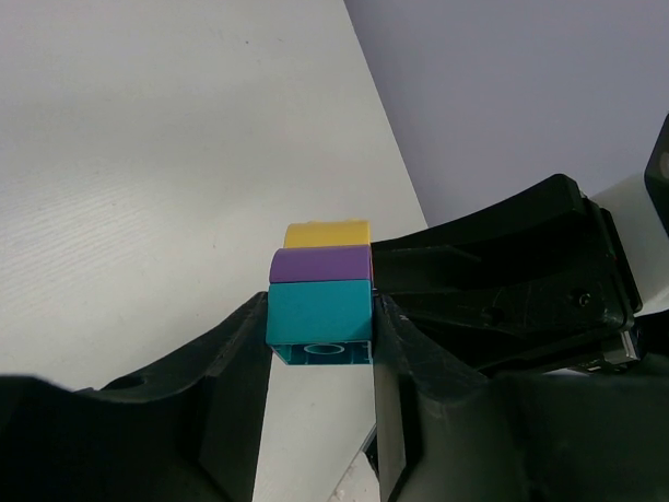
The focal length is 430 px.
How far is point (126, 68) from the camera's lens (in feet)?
1.12

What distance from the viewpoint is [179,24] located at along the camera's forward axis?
1.268 ft

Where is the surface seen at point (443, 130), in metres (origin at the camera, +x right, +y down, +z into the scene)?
(0.170, -0.187, 0.666)

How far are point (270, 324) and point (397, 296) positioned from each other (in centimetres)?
7.4

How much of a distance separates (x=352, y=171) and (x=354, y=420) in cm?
30.9

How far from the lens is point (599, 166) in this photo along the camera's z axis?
0.58 m

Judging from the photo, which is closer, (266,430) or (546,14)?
(266,430)

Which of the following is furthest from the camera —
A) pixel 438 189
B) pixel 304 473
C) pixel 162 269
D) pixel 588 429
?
pixel 438 189

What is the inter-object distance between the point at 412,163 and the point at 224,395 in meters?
0.67

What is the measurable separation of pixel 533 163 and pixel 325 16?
358mm

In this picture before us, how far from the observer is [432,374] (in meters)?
0.08

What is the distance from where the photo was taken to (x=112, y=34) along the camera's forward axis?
13.21 inches

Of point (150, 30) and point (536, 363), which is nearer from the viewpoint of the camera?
point (536, 363)

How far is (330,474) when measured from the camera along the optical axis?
0.45 metres

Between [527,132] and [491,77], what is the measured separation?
94 mm

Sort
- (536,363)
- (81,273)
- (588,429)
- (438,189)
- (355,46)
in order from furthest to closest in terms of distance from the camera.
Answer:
(438,189) > (355,46) > (81,273) > (536,363) > (588,429)

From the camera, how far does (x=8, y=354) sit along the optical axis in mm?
255

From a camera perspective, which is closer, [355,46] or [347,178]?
[347,178]

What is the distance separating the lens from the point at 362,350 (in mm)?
137

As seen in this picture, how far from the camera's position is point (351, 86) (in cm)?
59.0

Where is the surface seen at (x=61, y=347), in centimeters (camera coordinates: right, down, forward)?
(-17.9, 6.3, 27.7)

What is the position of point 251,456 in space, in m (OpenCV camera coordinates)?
(-0.022, 0.055, 0.113)

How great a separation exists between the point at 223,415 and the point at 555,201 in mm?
158
